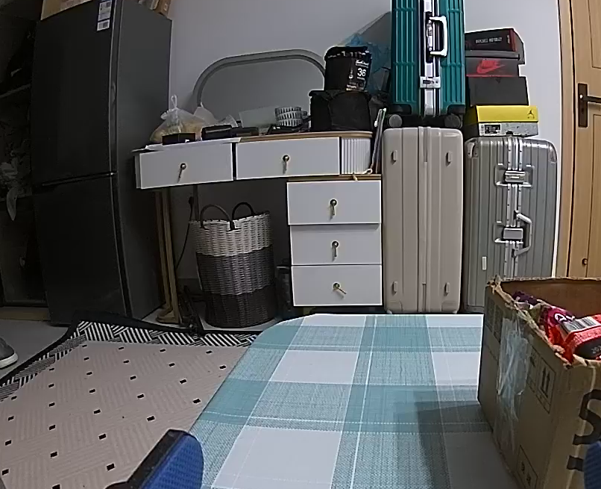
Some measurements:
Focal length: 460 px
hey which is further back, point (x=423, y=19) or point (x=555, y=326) Point (x=423, y=19).
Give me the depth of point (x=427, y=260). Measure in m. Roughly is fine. About 1.7m.
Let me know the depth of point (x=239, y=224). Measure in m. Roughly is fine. About 1.8m.
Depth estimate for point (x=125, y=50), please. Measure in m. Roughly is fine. About 1.8m.
